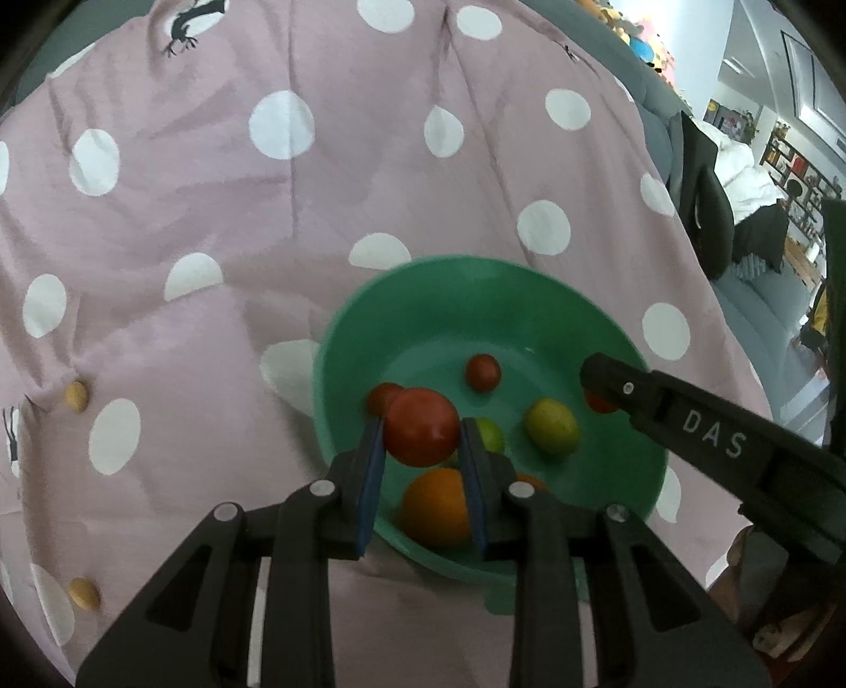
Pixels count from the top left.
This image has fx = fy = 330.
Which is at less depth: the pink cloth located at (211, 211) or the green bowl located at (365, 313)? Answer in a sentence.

Checking the pink cloth located at (211, 211) against the green bowl located at (365, 313), the one with less depth is the green bowl.

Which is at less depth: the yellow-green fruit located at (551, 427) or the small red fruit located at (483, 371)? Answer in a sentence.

Checking the yellow-green fruit located at (551, 427) against the small red fruit located at (483, 371), the one with less depth is the yellow-green fruit.

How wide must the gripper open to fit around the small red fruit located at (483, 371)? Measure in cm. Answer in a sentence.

The small red fruit located at (483, 371) has a width of 2.7cm.

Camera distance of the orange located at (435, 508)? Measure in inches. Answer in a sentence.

The camera sees the orange located at (435, 508) at a depth of 5.9in.

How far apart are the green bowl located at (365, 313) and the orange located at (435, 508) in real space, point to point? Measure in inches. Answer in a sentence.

The straight-line distance between the green bowl located at (365, 313) and the orange located at (435, 508) is 4.6in.

